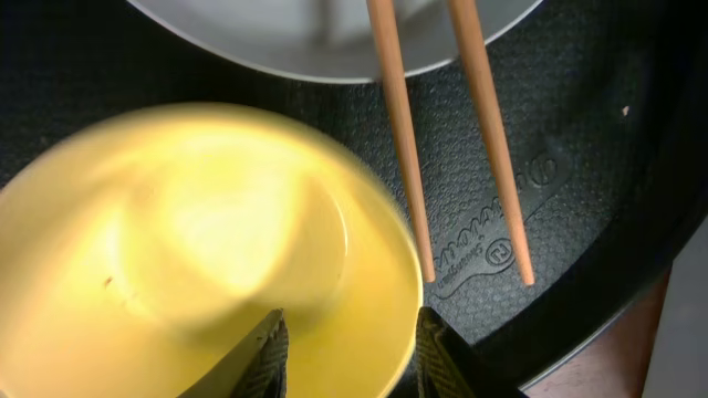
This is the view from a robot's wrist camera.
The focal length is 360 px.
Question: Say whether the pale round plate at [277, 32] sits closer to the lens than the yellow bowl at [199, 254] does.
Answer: Yes.

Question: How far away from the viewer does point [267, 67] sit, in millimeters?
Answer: 110 millimeters.

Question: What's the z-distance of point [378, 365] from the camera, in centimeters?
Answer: Depth: 13 centimeters.

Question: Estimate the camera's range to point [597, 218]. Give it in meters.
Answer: Maybe 0.17 meters.

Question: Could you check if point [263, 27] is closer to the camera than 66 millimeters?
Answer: No.

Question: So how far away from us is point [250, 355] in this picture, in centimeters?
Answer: Roughly 7 centimeters.

